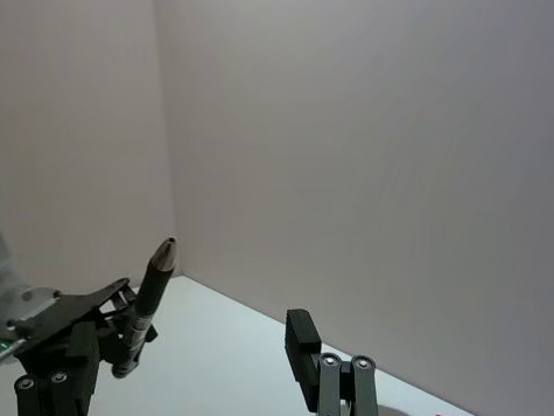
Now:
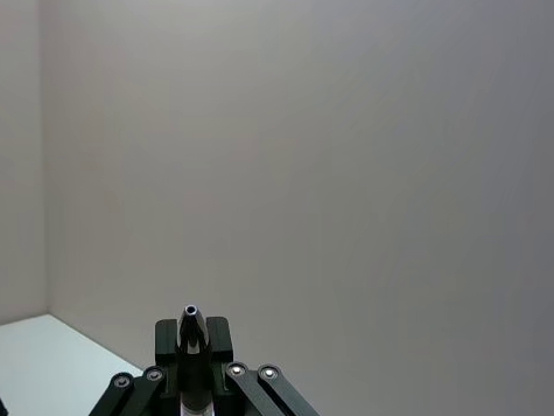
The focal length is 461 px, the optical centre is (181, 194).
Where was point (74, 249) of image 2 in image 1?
[199, 214]
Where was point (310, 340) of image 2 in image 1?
[429, 273]
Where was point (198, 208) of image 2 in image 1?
[313, 162]
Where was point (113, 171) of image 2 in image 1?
[230, 138]
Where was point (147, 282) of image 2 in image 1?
[269, 236]
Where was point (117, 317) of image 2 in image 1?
[243, 270]
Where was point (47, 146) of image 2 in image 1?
[168, 124]
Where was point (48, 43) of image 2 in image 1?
[162, 31]
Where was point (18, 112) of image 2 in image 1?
[141, 96]
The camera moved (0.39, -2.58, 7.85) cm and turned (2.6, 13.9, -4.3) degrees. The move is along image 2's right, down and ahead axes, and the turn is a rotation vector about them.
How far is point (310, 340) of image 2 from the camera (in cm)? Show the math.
Same point in image 1: (429, 273)
Lens distortion: small
With the camera's turn undone = (429, 273) rotated by (-2.6, -13.9, 4.3) degrees = (294, 300)
Disparity in y = 300 - 340 = -40 px
Pixels from centre = 300 - 194 = 106 px
Depth = (focal length * move down - pixels from centre * move ahead) / disparity = (461 * (-2.58) - 106 * 7.85) / (-40) = (-1189.38 - 832.1) / (-40) = -2021.48 / (-40) = 50.5 cm
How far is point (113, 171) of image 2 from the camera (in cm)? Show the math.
Same point in image 1: (230, 138)
Lens distortion: small
With the camera's turn undone = (230, 138) rotated by (-2.6, -13.9, 4.3) degrees = (121, 159)
Disparity in y = 159 - 171 = -12 px
Pixels from centre = 159 - 194 = -35 px
Depth = (focal length * move down - pixels from centre * move ahead) / disparity = (461 * (-2.58) - (-35) * 7.85) / (-12) = (-1189.38 - (-274.75)) / (-12) = -914.63 / (-12) = 76.2 cm
